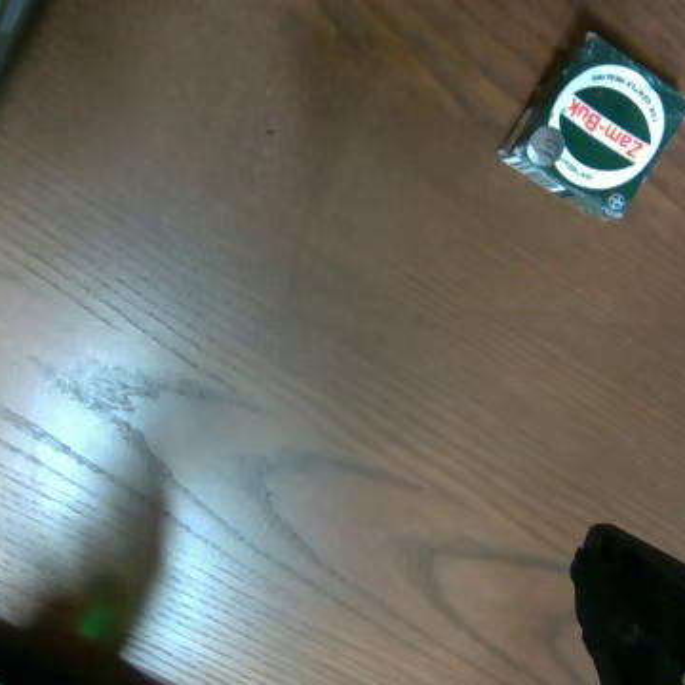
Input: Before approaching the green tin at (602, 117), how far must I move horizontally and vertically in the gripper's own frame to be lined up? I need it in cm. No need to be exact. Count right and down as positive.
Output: [15, -4]
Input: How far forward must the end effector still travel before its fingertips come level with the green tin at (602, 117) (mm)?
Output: 233
